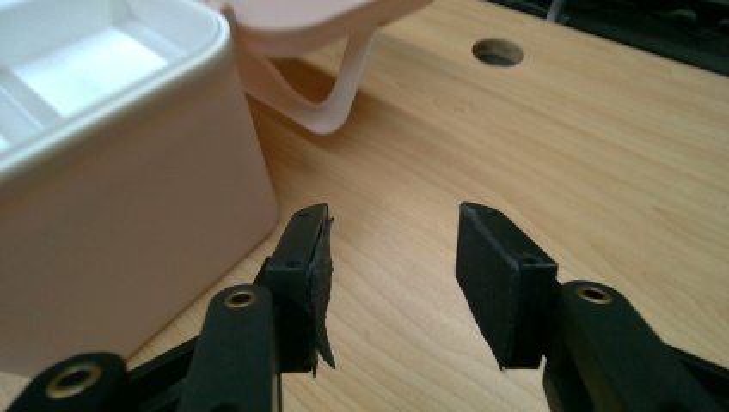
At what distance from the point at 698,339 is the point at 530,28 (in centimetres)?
32.0

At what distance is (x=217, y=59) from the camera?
0.143 metres

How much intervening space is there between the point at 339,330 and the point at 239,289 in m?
0.147

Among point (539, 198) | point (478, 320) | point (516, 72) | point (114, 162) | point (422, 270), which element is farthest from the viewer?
point (516, 72)

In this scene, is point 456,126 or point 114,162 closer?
point 114,162

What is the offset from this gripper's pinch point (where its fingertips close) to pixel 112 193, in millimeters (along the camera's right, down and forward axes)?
(-102, -11, 26)

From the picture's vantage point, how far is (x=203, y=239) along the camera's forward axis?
19.3cm

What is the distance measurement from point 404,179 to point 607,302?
0.210 meters

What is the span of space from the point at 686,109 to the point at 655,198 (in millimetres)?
115

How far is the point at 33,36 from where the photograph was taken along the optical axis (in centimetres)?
17.7

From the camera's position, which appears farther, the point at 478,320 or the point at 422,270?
the point at 422,270

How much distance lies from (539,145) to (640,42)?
68.58 inches

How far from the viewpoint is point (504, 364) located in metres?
0.075

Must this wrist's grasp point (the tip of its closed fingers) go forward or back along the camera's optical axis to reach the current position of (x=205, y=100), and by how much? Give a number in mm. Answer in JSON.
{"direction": "forward", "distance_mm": 36}

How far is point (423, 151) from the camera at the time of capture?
0.941 feet

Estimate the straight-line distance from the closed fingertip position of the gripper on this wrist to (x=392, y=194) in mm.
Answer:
151

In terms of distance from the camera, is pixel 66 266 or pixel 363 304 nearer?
pixel 66 266

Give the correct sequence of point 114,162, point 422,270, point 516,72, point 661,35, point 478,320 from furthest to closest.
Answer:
1. point 661,35
2. point 516,72
3. point 422,270
4. point 114,162
5. point 478,320

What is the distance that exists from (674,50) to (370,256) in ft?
6.270

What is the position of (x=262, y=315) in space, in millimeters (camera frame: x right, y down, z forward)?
(-17, 19, 63)

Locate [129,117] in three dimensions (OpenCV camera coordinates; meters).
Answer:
(-0.080, -0.030, 0.127)

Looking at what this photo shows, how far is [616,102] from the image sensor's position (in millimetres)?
317

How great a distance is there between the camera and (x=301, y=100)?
25.4cm

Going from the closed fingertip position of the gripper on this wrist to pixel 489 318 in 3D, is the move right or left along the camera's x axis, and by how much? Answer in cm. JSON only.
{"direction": "right", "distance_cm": 1.9}

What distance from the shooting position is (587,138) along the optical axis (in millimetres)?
292

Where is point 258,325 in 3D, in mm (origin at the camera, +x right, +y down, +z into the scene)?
(-17, 20, 61)

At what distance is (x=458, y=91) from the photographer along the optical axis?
1.080ft
